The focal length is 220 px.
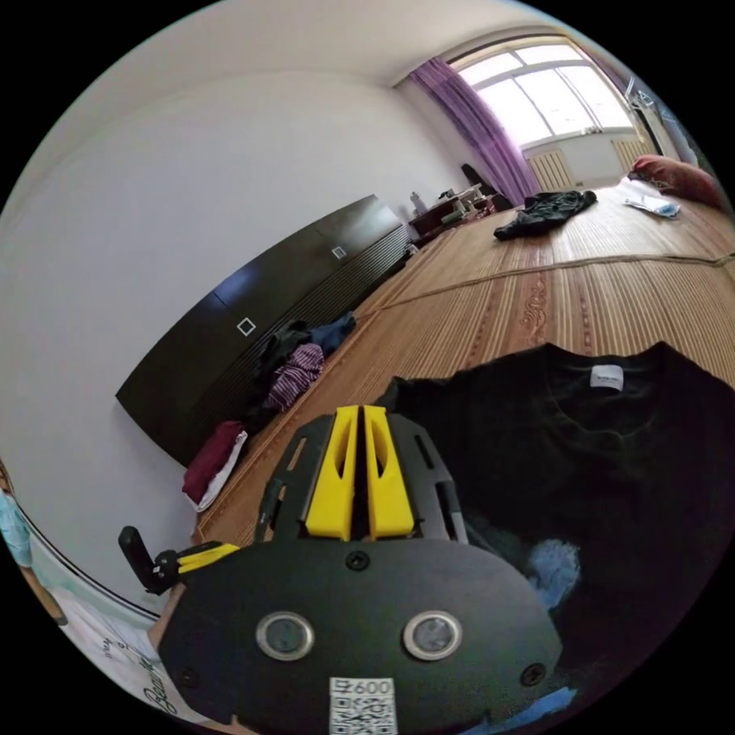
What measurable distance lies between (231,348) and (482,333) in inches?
48.08

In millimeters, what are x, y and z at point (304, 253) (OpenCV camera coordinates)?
(-417, -776, 1391)

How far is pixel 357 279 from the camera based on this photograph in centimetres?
158.9

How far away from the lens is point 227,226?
114.5 centimetres

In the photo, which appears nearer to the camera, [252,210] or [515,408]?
[515,408]

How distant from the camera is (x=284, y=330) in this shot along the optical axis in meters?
1.03

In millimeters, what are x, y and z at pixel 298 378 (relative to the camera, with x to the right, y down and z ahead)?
(-274, 43, 867)

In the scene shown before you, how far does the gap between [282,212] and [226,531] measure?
1843 millimetres

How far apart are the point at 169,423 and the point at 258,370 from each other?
633 millimetres

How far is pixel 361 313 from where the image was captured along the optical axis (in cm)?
121.9

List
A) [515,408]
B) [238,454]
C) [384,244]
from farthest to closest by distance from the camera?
1. [384,244]
2. [238,454]
3. [515,408]

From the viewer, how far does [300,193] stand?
1.42 metres

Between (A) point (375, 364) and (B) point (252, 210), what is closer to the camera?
(A) point (375, 364)

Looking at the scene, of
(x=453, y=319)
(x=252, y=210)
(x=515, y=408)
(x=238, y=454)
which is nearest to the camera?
(x=515, y=408)

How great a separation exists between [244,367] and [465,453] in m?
1.21

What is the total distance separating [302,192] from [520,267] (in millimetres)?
1686

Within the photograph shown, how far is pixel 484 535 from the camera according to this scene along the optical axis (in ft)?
0.66

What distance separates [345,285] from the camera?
5.038 feet

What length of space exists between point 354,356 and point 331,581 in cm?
78.4

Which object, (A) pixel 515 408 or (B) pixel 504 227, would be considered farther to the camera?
(B) pixel 504 227

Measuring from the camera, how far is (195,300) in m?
1.05

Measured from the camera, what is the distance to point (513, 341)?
39.6cm

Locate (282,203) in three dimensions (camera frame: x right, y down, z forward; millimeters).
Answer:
(-612, -1217, 1349)
